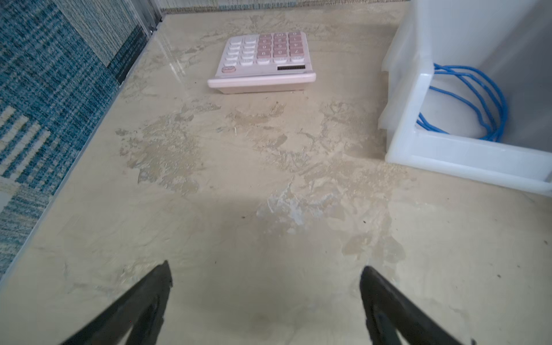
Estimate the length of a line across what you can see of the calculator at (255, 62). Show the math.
Physical size ≈ 11.8 cm
Opposite edges: (218, 65), (310, 59)
Size in pixels = √((310 − 218)² + (65 − 59)²) = 92 px
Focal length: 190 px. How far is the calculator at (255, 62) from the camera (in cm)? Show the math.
Depth = focal length × physical size ÷ size in pixels = 190 × 11.8 ÷ 92 = 24.4 cm
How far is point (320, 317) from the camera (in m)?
0.143
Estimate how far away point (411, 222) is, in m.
0.166
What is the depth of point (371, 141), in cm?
20.6
